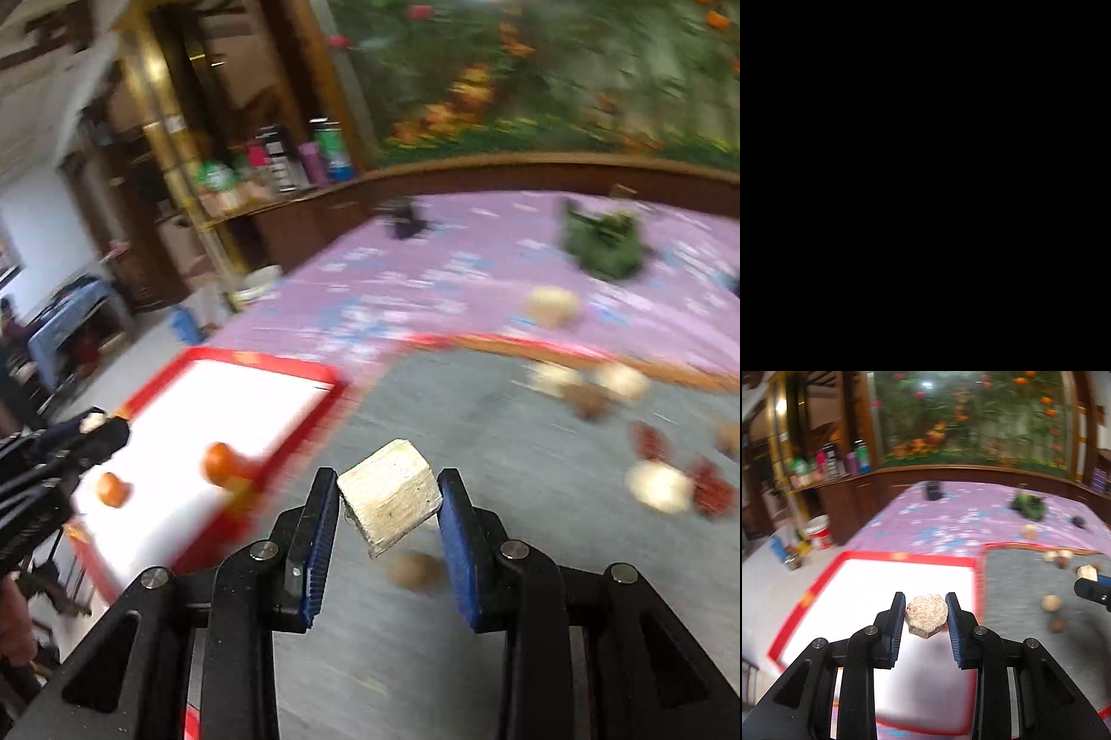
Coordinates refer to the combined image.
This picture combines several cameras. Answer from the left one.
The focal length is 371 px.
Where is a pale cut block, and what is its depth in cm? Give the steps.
Pixel: (391, 496)
Endpoints: (351, 520), (431, 469)
Size in pixels = √((431 - 351)² + (520 - 469)²) = 95 px
True size ≈ 2.9 cm
Depth = focal length × true size / size in pixels = 371 × 2.9 / 95 = 11.3 cm
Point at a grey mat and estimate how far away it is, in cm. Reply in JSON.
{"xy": [458, 676], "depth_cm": 13.6}
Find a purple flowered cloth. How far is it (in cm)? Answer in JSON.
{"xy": [437, 296], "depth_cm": 40.8}
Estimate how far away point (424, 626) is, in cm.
16.1
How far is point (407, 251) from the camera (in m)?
0.54
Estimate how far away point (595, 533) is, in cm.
16.9
